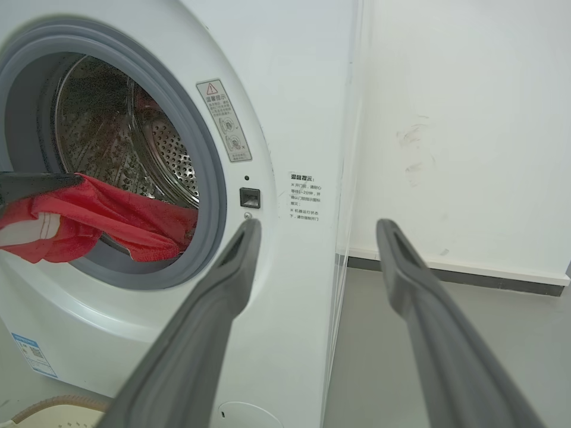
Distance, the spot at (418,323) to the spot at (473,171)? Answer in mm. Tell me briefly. approx 870 mm
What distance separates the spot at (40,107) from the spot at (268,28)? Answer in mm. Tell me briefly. Roughly 391 mm in a straight line.
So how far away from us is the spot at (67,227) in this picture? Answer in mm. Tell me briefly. Depth: 358 mm.
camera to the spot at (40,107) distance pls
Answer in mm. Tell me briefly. Somewhere near 437 mm.
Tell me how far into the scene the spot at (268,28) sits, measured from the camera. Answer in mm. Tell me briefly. I'd estimate 234 mm.
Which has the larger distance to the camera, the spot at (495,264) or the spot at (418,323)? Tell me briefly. The spot at (495,264) is further.
